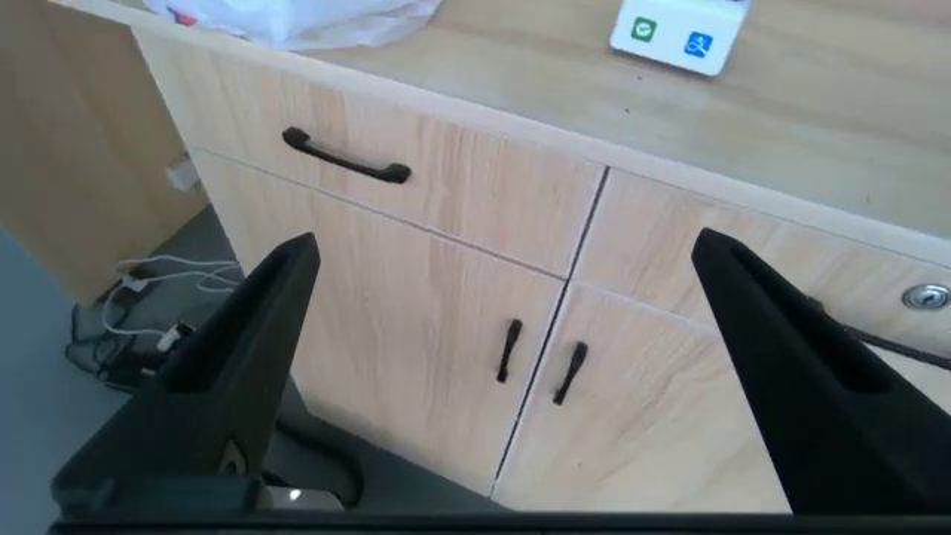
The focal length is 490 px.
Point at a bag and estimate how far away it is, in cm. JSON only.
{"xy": [291, 24], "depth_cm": 32.2}
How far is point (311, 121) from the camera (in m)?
0.420
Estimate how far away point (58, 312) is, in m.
1.330
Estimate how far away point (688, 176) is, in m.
0.336
